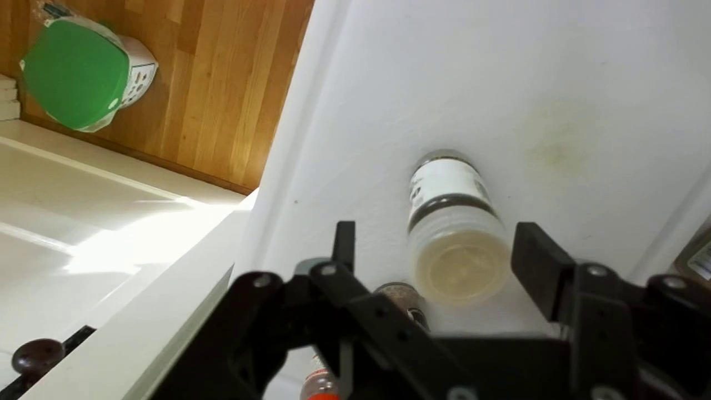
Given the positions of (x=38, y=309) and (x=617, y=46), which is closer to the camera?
(x=617, y=46)

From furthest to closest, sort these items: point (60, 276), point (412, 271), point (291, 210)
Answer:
point (60, 276) > point (291, 210) > point (412, 271)

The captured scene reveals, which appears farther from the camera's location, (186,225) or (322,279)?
(186,225)

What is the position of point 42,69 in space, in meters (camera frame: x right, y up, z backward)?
(-0.825, 0.346, -1.066)

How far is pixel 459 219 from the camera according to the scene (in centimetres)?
17.3

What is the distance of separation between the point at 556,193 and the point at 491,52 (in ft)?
0.337

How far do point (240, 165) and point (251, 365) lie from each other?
4.336ft

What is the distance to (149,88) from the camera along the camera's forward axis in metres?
1.296

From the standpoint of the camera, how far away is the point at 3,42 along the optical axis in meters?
1.290

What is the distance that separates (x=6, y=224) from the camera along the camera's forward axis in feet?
2.884

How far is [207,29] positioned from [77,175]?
56.4 centimetres

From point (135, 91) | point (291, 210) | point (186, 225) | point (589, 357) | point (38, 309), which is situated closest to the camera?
point (589, 357)

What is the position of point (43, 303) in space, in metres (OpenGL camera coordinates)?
(-0.553, -0.180, -0.717)

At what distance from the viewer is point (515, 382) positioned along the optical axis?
83mm

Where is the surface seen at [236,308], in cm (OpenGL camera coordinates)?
(-3.1, -2.7, -10.3)

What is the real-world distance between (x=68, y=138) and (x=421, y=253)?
5.149ft

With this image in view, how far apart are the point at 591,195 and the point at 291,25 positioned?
43.29 inches

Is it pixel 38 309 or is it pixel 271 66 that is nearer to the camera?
pixel 38 309

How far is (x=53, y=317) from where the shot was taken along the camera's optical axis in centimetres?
69.8

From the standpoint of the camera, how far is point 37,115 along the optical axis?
1.364 metres

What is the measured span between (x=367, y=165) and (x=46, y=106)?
1208mm

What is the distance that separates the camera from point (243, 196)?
1.349 meters

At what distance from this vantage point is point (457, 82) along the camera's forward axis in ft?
0.836
